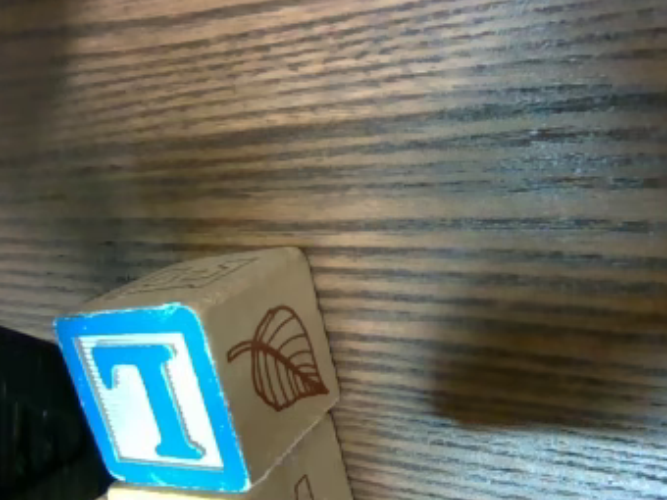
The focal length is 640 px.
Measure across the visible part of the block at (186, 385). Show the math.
True size ≈ 4.1 cm
Endpoints: (88, 422), (324, 335)
Size in the image = sqrt((324 - 88)^2 + (422 - 335)^2) = 252 px
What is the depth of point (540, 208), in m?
0.09
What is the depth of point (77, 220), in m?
0.13
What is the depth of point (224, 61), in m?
0.10
